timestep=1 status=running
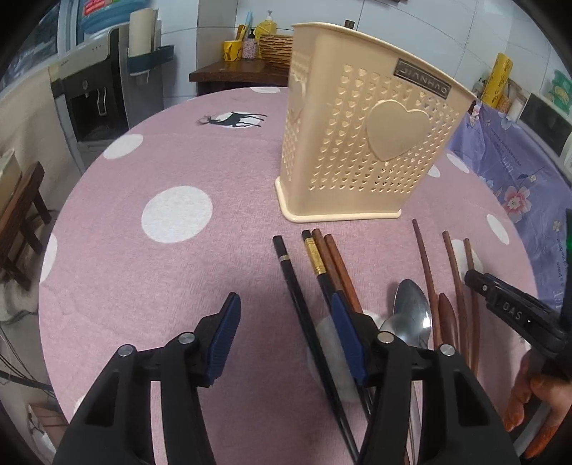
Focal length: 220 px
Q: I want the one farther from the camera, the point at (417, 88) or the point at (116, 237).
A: The point at (116, 237) is the farther one.
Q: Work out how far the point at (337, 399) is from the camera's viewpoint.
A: That's 0.112 meters.
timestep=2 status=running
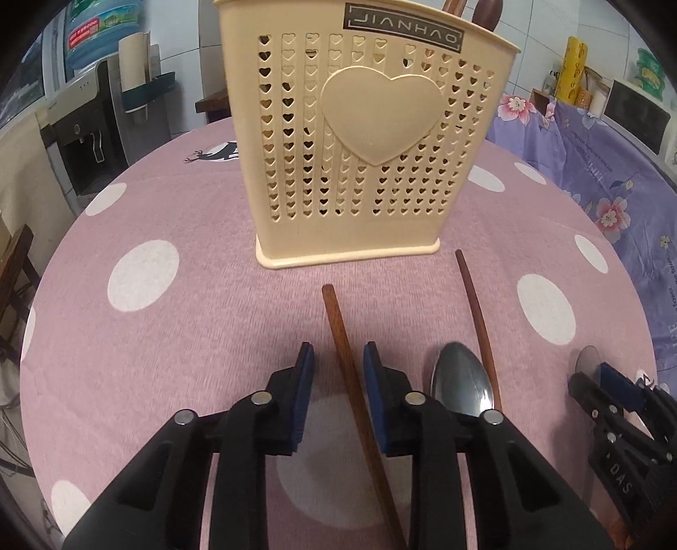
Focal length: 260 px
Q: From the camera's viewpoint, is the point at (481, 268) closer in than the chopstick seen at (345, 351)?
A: no
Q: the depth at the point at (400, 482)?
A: 0.093 meters from the camera.
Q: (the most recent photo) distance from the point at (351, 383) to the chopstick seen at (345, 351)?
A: It comes to 0.018 meters.
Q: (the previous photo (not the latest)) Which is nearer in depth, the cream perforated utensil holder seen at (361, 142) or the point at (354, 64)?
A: The point at (354, 64) is closer.
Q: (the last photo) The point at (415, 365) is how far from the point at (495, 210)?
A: 0.208 meters or so.
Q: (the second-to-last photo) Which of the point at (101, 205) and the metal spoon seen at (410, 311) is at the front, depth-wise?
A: The metal spoon seen at (410, 311) is closest.
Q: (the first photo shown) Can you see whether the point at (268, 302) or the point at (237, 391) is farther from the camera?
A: It's the point at (268, 302).
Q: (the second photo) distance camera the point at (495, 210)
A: Roughly 0.238 meters.
